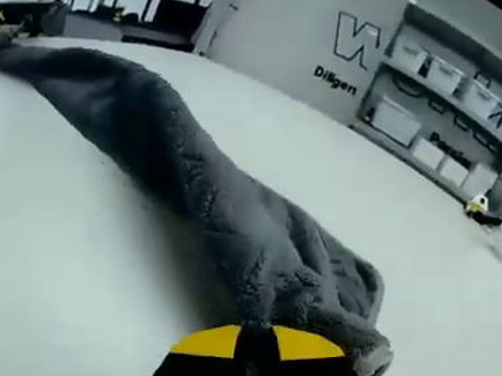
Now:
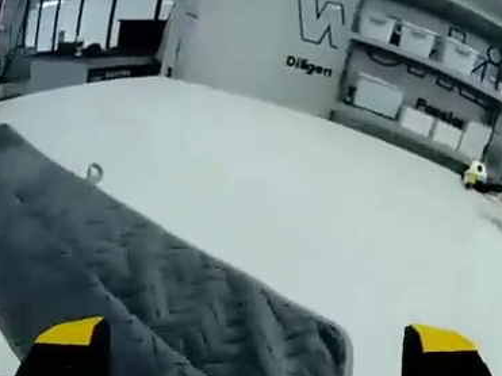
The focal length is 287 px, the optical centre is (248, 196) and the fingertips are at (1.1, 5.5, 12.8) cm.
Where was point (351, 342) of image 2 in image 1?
[380, 278]
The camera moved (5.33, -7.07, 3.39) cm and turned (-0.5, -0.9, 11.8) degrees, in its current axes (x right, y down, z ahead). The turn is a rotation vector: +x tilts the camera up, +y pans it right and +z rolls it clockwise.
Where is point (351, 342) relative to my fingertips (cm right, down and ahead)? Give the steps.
Match in image 1: (380, 278)
Lens distortion: too large to triangulate
Depth by eye ≈ 19.7 cm
Right of the camera ≈ 8.1 cm
Down from the camera ≈ 11.7 cm
From the fingertips = (right, down, depth) - fingertips = (8.1, 11.7, 19.7) - (1.1, 5.5, 12.8) = (7.0, 6.2, 6.9) cm
If I closed now, would that point be between the fingertips? no
